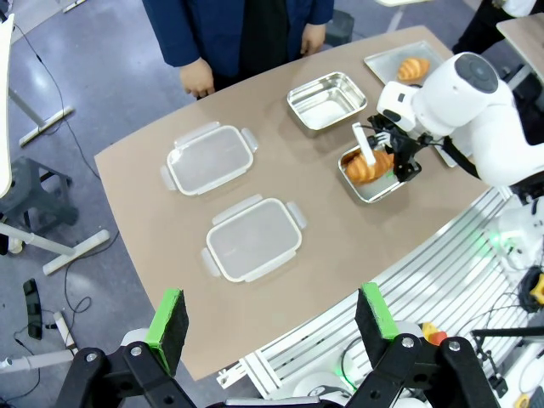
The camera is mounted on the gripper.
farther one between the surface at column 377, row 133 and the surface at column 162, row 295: the surface at column 162, row 295
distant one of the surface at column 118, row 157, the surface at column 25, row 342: the surface at column 25, row 342
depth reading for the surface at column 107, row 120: 68.5 inches
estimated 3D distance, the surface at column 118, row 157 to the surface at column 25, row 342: 60.9 inches
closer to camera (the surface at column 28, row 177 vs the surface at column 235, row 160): the surface at column 235, row 160
